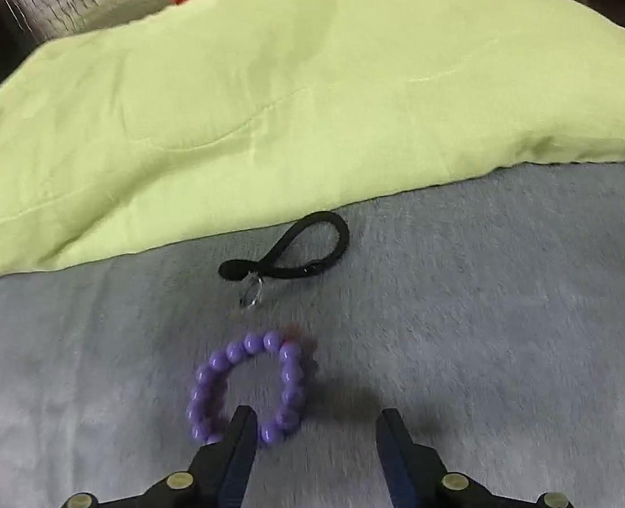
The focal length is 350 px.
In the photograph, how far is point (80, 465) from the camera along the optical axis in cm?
13.7

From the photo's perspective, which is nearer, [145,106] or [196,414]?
[196,414]

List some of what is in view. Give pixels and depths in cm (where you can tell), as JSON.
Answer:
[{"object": "black cord bracelet", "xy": [345, 236]}, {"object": "grey bedspread", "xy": [505, 354], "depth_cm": 13.2}, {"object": "purple bead bracelet", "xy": [288, 371]}]

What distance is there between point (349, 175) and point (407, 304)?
0.08 m

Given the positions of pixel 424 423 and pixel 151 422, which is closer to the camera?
pixel 424 423

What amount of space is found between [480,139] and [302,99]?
0.331ft

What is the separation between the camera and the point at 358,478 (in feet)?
0.38

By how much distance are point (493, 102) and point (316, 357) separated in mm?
165

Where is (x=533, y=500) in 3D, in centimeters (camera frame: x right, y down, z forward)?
(9.2, 9.4, 9.3)

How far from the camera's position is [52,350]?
186mm

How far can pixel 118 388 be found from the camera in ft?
0.52

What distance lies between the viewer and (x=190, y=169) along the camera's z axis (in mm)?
193

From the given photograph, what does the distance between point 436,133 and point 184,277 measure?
16.1cm

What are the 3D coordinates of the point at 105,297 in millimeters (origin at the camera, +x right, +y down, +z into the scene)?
(-136, 22, 199)

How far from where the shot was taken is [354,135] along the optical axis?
0.18m

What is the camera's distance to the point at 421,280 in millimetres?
160

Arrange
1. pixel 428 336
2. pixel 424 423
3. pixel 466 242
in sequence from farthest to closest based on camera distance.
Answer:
pixel 466 242, pixel 428 336, pixel 424 423

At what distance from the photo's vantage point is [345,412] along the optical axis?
0.433 ft
